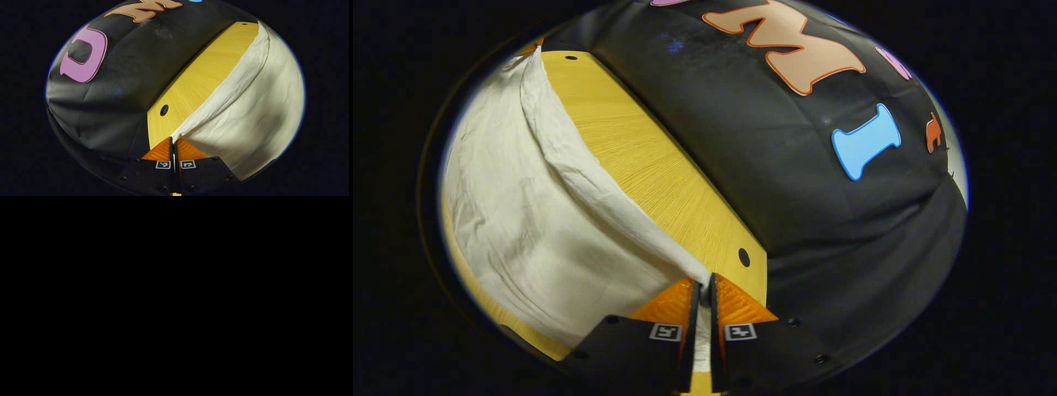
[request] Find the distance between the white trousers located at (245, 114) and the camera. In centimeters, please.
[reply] I'd estimate 11.5cm.
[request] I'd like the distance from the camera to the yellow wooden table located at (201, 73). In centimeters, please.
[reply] 27.9cm.
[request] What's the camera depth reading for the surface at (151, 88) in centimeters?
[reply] Depth: 39.1cm.
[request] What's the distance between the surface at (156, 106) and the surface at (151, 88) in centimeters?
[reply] Looks like 10.4cm.
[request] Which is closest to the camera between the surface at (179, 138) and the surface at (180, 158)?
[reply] The surface at (180, 158).
